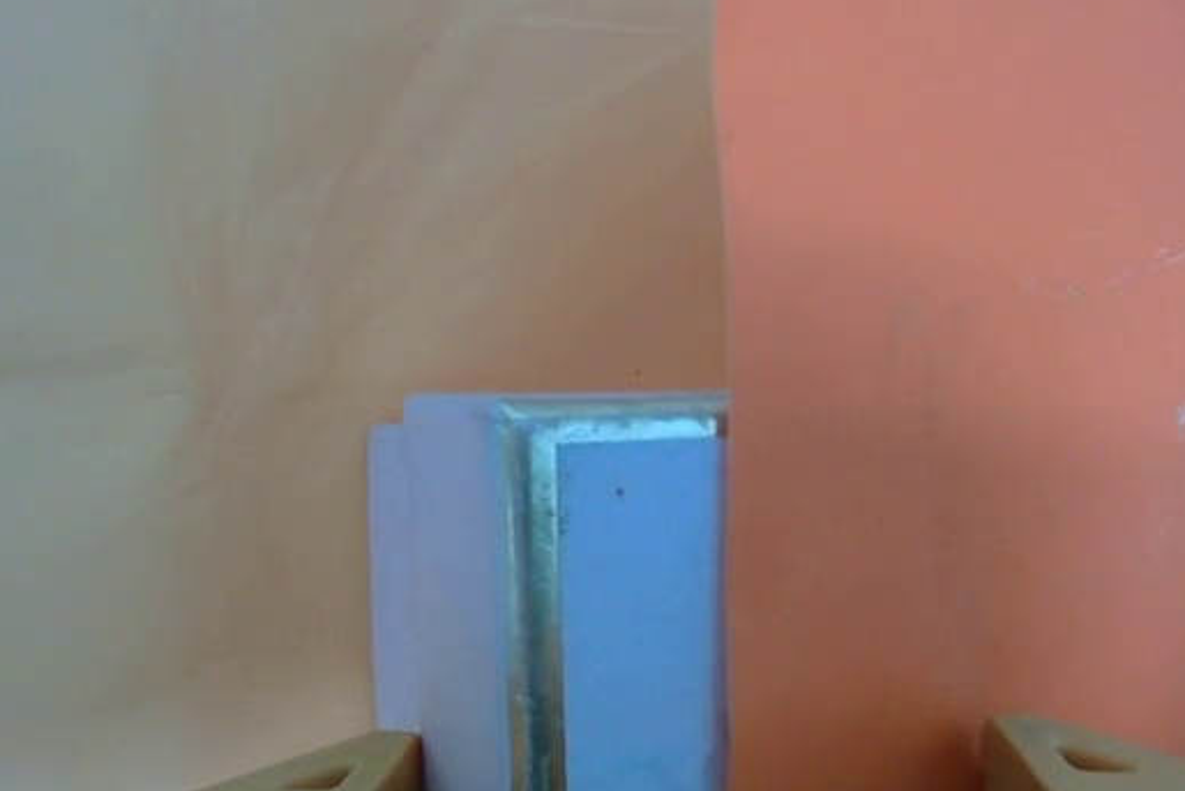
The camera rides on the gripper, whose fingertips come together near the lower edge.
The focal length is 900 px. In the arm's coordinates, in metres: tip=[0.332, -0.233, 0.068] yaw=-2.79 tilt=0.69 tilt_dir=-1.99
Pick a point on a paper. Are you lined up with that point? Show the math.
Paper: pixel (307, 167)
Spot straight below the gripper: (697, 765)
Error right in the picture ≈ -0.032 m
Error up in the picture ≈ 0.072 m
Picture right, in the arm's axes = (cos(yaw), sin(yaw)) = (cos(-2.79), sin(-2.79)) = (-0.939, -0.344)
Picture up, in the arm's axes = (-sin(yaw), cos(yaw)) = (0.344, -0.939)
Move = error right × picture right + error up × picture up = -0.032 × (-0.939, -0.344) + 0.072 × (0.344, -0.939) = (0.055, -0.057) m
Target = tip + move = (0.332, -0.233) + (0.055, -0.057) = (0.387, -0.290) m
Length of the move = √(0.055² + (-0.057)²) = 0.079 m
Lined up (within 0.02 m)? 0.079 ≥ 0.02, so no
